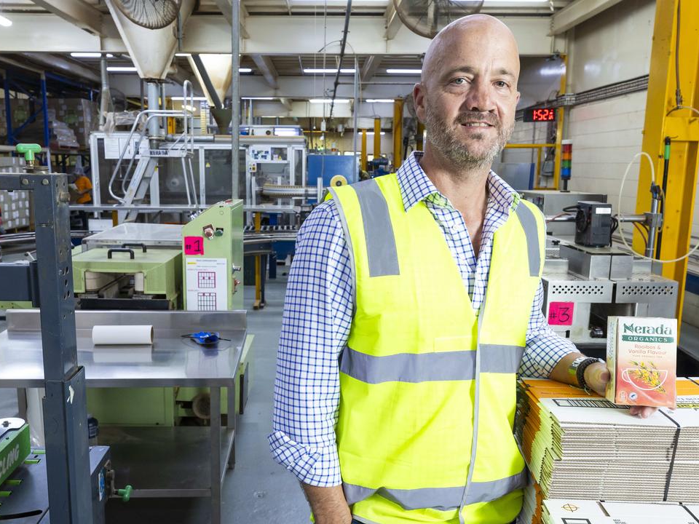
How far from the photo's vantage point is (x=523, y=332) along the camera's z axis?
116 cm

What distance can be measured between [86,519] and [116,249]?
1562 mm

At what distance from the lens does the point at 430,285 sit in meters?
1.02

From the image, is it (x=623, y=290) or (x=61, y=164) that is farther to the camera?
(x=61, y=164)

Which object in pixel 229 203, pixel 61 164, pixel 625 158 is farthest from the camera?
pixel 61 164

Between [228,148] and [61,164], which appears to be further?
[61,164]

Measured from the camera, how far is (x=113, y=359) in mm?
2066

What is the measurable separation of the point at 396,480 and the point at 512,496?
30 cm

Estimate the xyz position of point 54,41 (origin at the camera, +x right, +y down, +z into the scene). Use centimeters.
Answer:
(-359, -268, 641)

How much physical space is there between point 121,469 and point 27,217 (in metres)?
7.37

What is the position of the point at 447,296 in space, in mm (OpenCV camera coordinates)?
(182, 64, 1029)

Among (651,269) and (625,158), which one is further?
(625,158)

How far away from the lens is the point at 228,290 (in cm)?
256

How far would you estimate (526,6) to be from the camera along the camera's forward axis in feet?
21.0

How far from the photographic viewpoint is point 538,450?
1.10 metres

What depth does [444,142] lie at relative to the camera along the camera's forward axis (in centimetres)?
109

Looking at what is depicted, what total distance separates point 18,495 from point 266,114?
13.4 meters

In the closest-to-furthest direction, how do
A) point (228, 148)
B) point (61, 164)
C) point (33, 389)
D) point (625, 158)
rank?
1. point (33, 389)
2. point (625, 158)
3. point (228, 148)
4. point (61, 164)

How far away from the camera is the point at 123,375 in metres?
1.89

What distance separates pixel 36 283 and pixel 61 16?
585 cm

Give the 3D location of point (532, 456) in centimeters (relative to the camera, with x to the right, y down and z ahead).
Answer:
(37, 39, 112)

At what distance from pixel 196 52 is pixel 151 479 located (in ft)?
18.7

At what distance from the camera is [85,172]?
1047 cm
